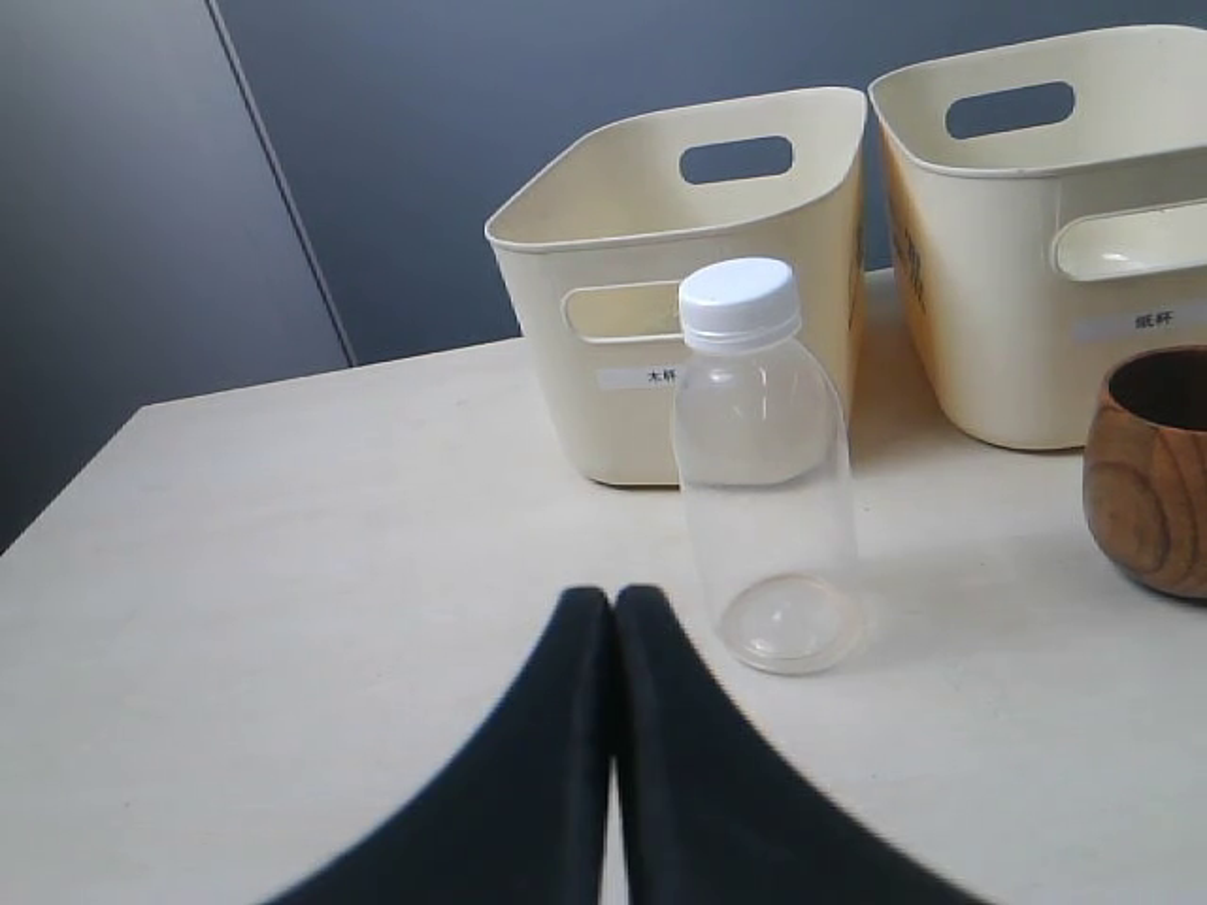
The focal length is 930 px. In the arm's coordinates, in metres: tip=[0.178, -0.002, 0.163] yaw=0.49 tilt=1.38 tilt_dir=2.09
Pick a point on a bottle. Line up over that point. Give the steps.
Bottle: pixel (759, 474)
Where the gripper would land: below the image
Offset right in the image ≈ 0.036 m
Offset up in the image ≈ 0.182 m
Image right, in the arm's axes = (cos(yaw), sin(yaw)) = (cos(0.49), sin(0.49)) = (0.882, 0.471)
Image up, in the arm's axes = (-sin(yaw), cos(yaw)) = (-0.471, 0.882)
Move = offset right · image right + offset up · image up = 0.036 · (0.882, 0.471) + 0.182 · (-0.471, 0.882) = (-0.054, 0.177) m
Target = tip + move = (0.178, -0.002) + (-0.054, 0.177) = (0.124, 0.175) m
Length of the move = √((-0.054)² + 0.177²) = 0.185 m
Lined up to begin with (within 0.02 m)? 0.185 ≥ 0.02, so no
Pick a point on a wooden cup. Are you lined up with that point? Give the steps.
Wooden cup: pixel (1155, 474)
Where the gripper would land: below the image
Offset right in the image ≈ 0.174 m
Offset up in the image ≈ 0.187 m
Image right, in the arm's axes = (cos(yaw), sin(yaw)) = (cos(0.49), sin(0.49)) = (0.882, 0.471)
Image up, in the arm's axes = (-sin(yaw), cos(yaw)) = (-0.471, 0.882)
Move = offset right · image right + offset up · image up = 0.174 · (0.882, 0.471) + 0.187 · (-0.471, 0.882) = (0.065, 0.247) m
Target = tip + move = (0.178, -0.002) + (0.065, 0.247) = (0.243, 0.245) m
Length of the move = √(0.065² + 0.247²) = 0.255 m
Lined up (within 0.02 m)? 0.255 ≥ 0.02, so no
